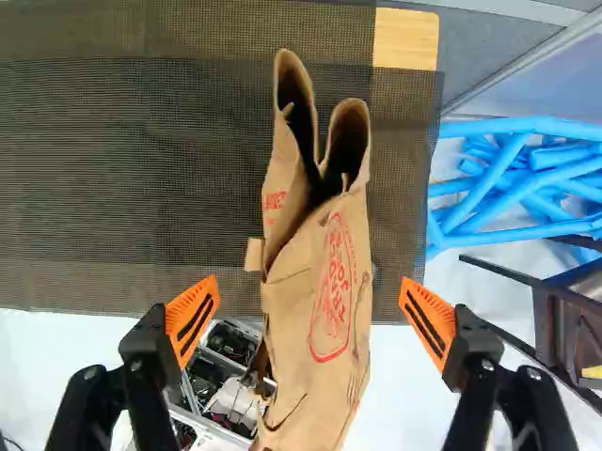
Tell me which of the spot at column 160, row 425 and the spot at column 265, row 95 sits nearer to the lens.
=> The spot at column 160, row 425
Tell me the distance from the viewpoint to the spot at column 209, row 219. (Unit: cm)
=> 44.8 cm
depth from camera for the spot at column 214, row 38
(Unit: cm)
=> 39.8 cm
From where this photo was taken, how far away is the spot at column 121, row 21, in cm?
=> 38.9 cm
At what distance from the camera does the spot at column 267, row 125 appear, in cm?
=> 42.1 cm
At what distance from the camera does the spot at column 360, row 266 appear, in cm?
=> 41.0 cm
